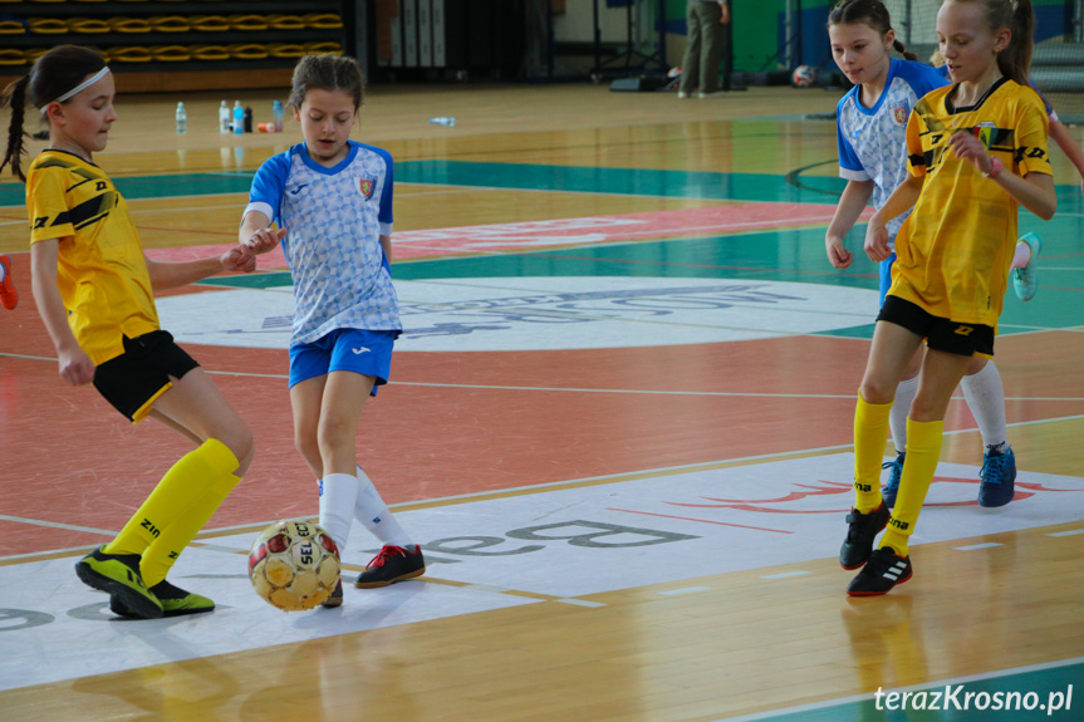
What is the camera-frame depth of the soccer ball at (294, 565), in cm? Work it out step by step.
Opposite edges: (247, 566), (340, 566)
Actual size parallel to the image plane ≈ 25.0 cm
Apparent size = 340 - 247 = 93 px
Focal length ≈ 3470 px
Distance = focal length × actual size / apparent size = 3470 × 25.0 / 93 = 932.8 cm
